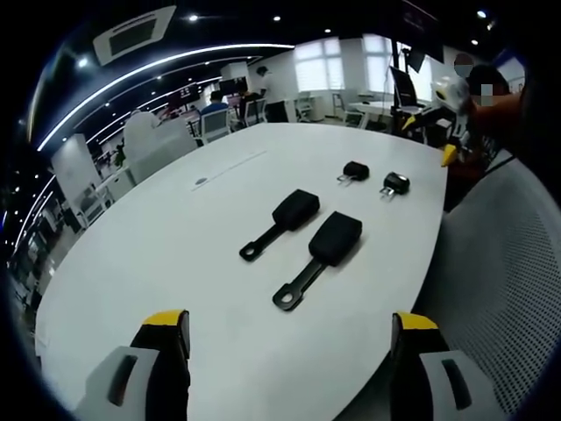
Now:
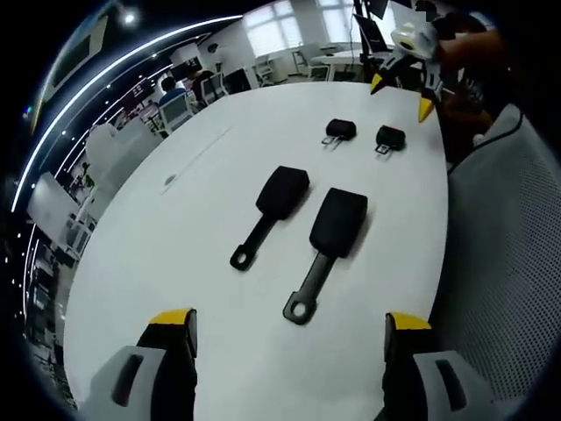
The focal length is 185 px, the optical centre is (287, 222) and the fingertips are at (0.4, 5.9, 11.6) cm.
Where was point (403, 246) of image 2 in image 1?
[387, 267]
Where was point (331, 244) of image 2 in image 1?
[325, 253]
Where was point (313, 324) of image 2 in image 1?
[297, 312]
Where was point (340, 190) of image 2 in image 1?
[341, 214]
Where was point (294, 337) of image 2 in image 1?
[279, 320]
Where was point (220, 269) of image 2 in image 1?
[227, 258]
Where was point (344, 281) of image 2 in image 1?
[331, 284]
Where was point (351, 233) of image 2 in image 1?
[343, 246]
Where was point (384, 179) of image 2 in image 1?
[383, 216]
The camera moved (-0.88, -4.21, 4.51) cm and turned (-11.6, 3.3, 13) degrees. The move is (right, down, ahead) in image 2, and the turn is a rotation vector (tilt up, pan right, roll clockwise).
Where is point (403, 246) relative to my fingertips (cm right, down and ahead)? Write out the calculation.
Match in image 1: (387, 267)
Lens distortion: large, but it has little effect on this depth
Without the rotation = (387, 267) rotated by (11.6, -3.3, -13) degrees = (375, 207)
Disparity in y = 207 - 246 = -39 px
Pixels from centre = 207 - 222 = -15 px
Depth = (focal length × move down - pixels from centre × move ahead) / disparity = (185 × (-4.21) - (-15) × 4.51) / (-39) = (-778.85 - (-67.65)) / (-39) = -711.2 / (-39) = 18.2 cm
Right of the camera ≈ 13.4 cm
Down from the camera ≈ 2.7 cm
From the fingertips = (right, down, depth) - fingertips = (13.4, 2.7, 18.2) - (0.4, 5.9, 11.6) = (13.0, -3.2, 6.6) cm
Is that point where the fingertips would close? no
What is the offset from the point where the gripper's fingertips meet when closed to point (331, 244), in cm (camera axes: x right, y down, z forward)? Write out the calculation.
Match in image 1: (325, 253)
Lens distortion: small
Without the rotation = (325, 253) rotated by (11.6, -3.3, -13) degrees = (315, 207)
Disparity in y = 207 - 244 = -37 px
Pixels from centre = 207 - 222 = -15 px
Depth = (focal length × move down - pixels from centre × move ahead) / disparity = (185 × (-4.21) - (-15) × 4.51) / (-37) = (-778.85 - (-67.65)) / (-37) = -711.2 / (-37) = 19.2 cm
Right of the camera = (x - centre x) × depth / focal length = (331 - 287) × 19.2 / 185 = 4.6 cm
Down from the camera = (y - centre y) × depth / focal length = (244 - 222) × 19.2 / 185 = 2.3 cm
From the fingertips = (right, down, depth) - fingertips = (4.6, 2.3, 19.2) - (0.4, 5.9, 11.6) = (4.2, -3.6, 7.6) cm
Is that point where the fingertips would close? no
